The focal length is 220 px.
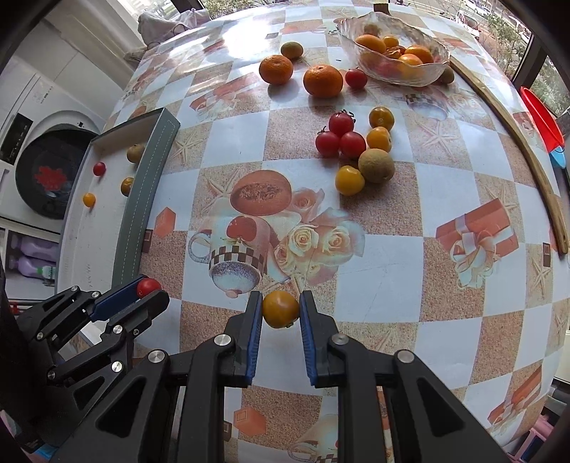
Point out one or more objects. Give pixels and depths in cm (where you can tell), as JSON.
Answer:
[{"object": "brown fruit", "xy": [376, 165], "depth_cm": 13.6}, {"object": "wooden strip", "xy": [527, 150]}, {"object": "washing machine", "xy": [46, 171]}, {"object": "yellow-orange tomato", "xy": [280, 308], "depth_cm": 11.1}]

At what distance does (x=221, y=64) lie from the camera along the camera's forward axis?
0.768 ft

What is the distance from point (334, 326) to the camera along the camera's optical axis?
87 mm

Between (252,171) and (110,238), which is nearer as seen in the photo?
(252,171)

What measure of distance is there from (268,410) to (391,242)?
0.543ft

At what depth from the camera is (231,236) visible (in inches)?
6.97

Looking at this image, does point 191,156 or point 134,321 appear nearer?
point 134,321

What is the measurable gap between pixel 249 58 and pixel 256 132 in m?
0.155

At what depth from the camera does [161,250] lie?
7.67 inches

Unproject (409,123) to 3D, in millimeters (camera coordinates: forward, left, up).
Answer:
(155, -121, 112)

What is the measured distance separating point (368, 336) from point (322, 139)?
0.152 m

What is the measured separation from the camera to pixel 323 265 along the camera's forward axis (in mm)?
155

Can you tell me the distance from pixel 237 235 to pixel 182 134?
0.505ft

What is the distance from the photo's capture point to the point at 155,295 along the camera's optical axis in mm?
133

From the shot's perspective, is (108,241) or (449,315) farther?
(108,241)

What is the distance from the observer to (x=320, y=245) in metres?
0.158

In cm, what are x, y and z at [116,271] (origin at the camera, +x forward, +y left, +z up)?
(16.6, 15.6, -2.7)

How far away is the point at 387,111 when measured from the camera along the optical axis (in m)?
0.142
